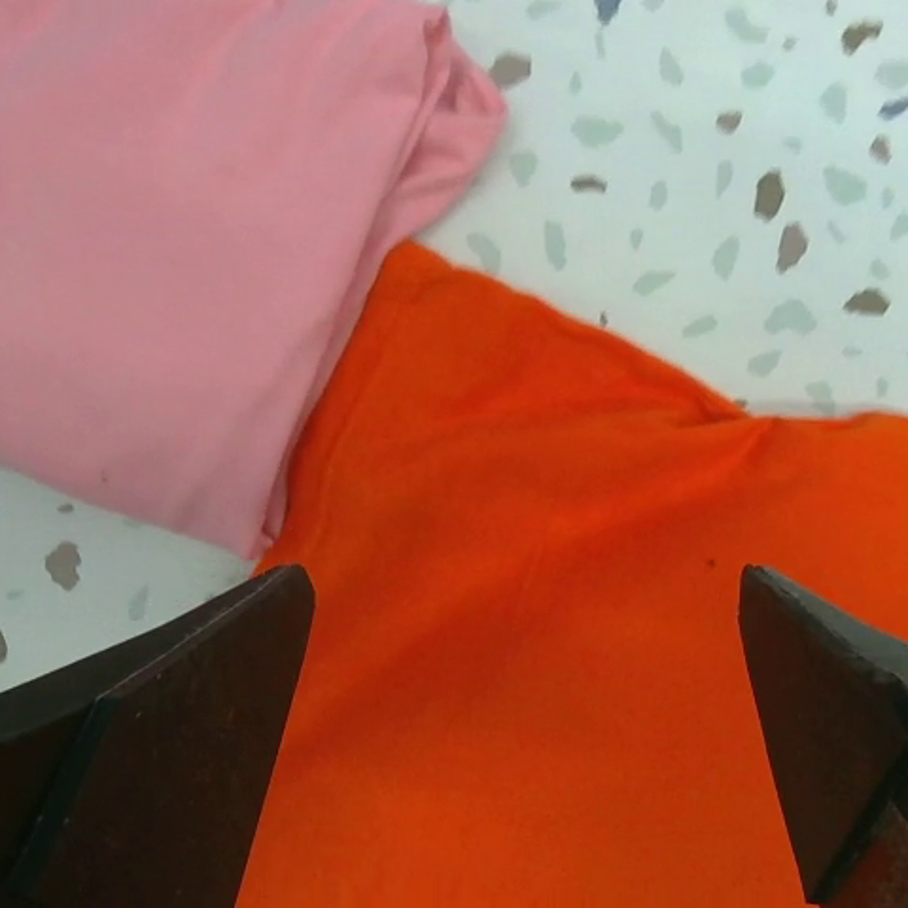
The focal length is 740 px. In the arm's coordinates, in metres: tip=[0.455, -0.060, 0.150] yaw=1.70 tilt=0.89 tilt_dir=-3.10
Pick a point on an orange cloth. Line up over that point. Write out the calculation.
Orange cloth: at (532, 511)
Where the gripper would land: (497, 539)
Error right in the image: about 0.014 m
Error up in the image: about 0.011 m
Image right, in the arm's axes = (cos(yaw), sin(yaw)) = (cos(1.70), sin(1.70)) = (-0.129, 0.992)
Image up, in the arm's axes = (-sin(yaw), cos(yaw)) = (-0.992, -0.129)
Move = error right * image right + error up * image up = 0.014 * (-0.129, 0.992) + 0.011 * (-0.992, -0.129) = (-0.013, 0.012) m
Target = tip + move = (0.455, -0.060) + (-0.013, 0.012) = (0.442, -0.048) m
Distance to move = sqrt((-0.013)^2 + 0.012^2) = 0.018 m
Lined up before the move (within 0.02 m)? 0.018 < 0.02, so yes
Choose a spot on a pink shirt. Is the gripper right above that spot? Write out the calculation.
Pink shirt: at (186, 180)
Where the gripper would land: (497, 539)
Error right in the image: about -0.106 m
Error up in the image: about 0.121 m
Image right, in the arm's axes = (cos(yaw), sin(yaw)) = (cos(1.70), sin(1.70)) = (-0.129, 0.992)
Image up, in the arm's axes = (-sin(yaw), cos(yaw)) = (-0.992, -0.129)
Move = error right * image right + error up * image up = -0.106 * (-0.129, 0.992) + 0.121 * (-0.992, -0.129) = (-0.106, -0.121) m
Target = tip + move = (0.455, -0.060) + (-0.106, -0.121) = (0.349, -0.181) m
Distance to move = sqrt((-0.106)^2 + (-0.121)^2) = 0.161 m
Lined up (within 0.02 m)? 0.161 >= 0.02, so no
